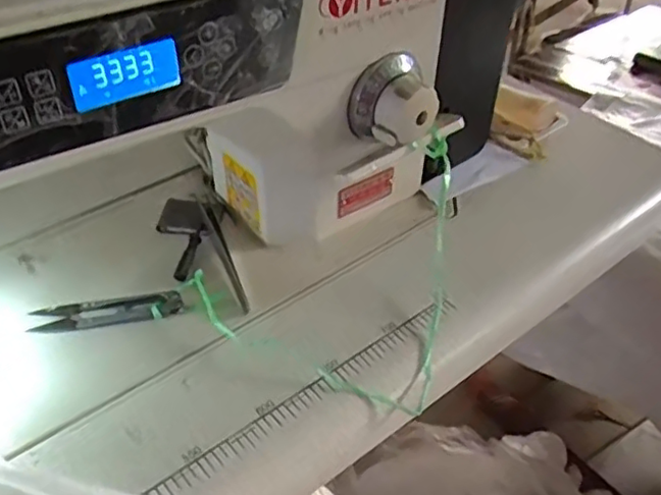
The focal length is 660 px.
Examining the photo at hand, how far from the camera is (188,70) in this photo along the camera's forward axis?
0.353 m

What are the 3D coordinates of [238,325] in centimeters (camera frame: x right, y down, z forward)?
(-6.1, 5.2, 43.8)

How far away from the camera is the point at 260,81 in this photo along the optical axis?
37.7cm

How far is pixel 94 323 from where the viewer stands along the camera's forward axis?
1.426 ft

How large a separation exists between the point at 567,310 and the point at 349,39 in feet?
1.558

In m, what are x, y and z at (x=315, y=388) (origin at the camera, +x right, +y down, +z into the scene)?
(-0.009, 0.086, 0.403)

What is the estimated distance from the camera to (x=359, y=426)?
40.0cm

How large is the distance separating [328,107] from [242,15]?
96 millimetres

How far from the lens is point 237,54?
0.362 m

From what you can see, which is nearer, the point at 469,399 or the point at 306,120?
the point at 306,120

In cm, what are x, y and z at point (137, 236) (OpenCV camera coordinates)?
(-14.5, -0.8, 49.7)

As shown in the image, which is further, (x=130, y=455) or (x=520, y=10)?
(x=520, y=10)

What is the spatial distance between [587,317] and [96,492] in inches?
22.61

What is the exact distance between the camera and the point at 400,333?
1.424ft

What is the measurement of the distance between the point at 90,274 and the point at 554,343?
1.807 feet

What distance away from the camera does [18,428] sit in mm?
395

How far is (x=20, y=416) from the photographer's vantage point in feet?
1.309

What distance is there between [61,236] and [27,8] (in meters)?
0.230

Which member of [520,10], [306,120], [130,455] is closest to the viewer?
[130,455]

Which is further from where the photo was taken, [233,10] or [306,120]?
[306,120]

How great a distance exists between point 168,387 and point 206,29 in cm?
21.1

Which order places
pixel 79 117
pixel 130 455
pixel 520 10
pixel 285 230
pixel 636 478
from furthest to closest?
1. pixel 520 10
2. pixel 636 478
3. pixel 285 230
4. pixel 130 455
5. pixel 79 117

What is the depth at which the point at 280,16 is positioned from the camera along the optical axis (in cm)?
36.7
